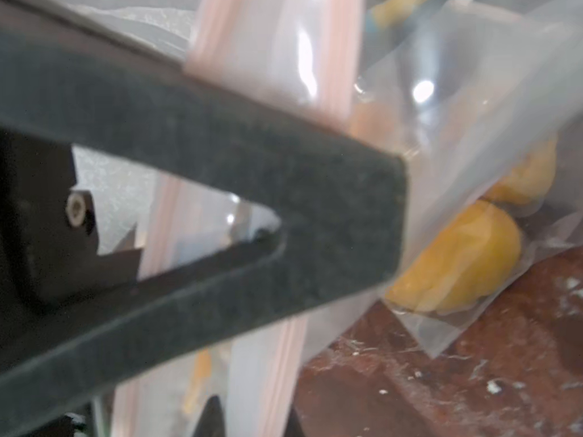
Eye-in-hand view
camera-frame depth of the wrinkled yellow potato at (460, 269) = 22 cm
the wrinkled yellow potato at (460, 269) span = 7 cm
